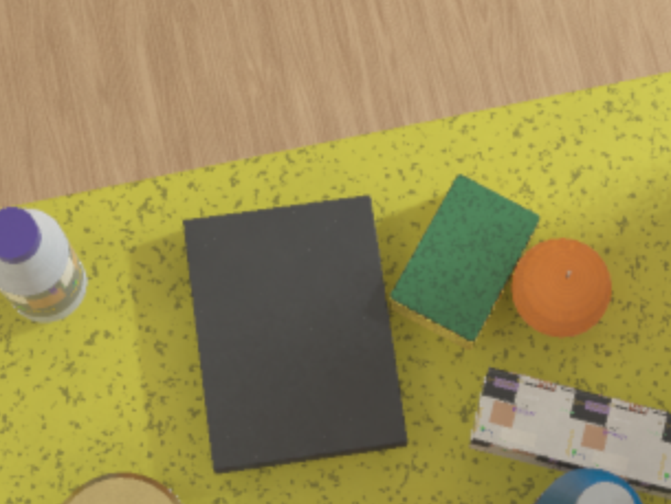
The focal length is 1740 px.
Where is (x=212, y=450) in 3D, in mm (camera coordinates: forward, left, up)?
(1056, 74, -119)

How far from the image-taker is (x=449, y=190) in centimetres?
108.5

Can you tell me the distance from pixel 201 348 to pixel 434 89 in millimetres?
953

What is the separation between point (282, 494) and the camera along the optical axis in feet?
3.515

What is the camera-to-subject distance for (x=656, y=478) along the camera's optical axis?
103.5 centimetres

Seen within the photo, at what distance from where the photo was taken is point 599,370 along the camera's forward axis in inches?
42.89

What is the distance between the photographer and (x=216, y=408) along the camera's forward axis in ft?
3.487

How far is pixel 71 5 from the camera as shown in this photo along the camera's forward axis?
2.000 meters

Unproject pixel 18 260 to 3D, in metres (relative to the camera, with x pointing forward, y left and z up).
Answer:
(0.991, 0.178, -0.005)

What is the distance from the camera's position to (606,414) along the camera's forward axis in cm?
104.5

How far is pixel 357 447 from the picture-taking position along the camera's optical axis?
41.58 inches
